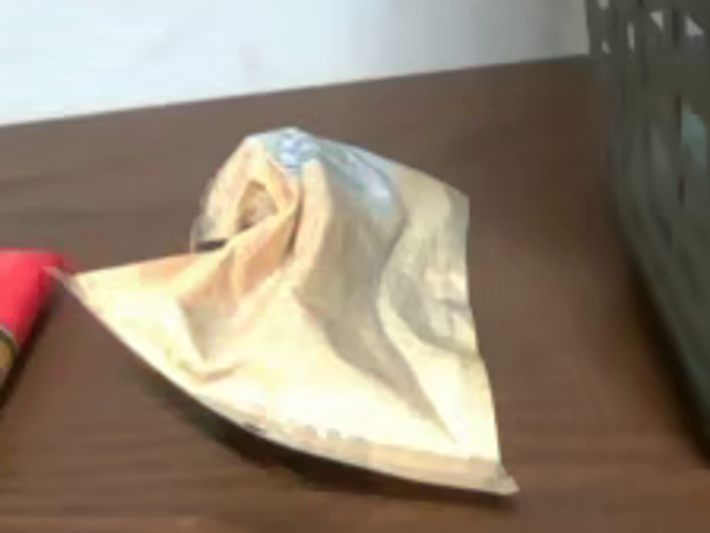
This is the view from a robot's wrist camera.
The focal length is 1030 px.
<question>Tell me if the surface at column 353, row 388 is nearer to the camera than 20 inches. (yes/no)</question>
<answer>yes</answer>
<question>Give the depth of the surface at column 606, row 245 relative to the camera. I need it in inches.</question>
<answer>18 inches</answer>
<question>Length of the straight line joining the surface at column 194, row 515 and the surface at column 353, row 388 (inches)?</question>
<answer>3 inches</answer>
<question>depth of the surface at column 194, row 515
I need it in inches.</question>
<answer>13 inches</answer>
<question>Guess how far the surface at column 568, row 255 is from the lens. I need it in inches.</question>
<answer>17 inches</answer>
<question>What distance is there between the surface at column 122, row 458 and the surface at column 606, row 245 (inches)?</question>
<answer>9 inches</answer>
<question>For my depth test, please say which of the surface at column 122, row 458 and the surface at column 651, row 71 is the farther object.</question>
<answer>the surface at column 122, row 458</answer>
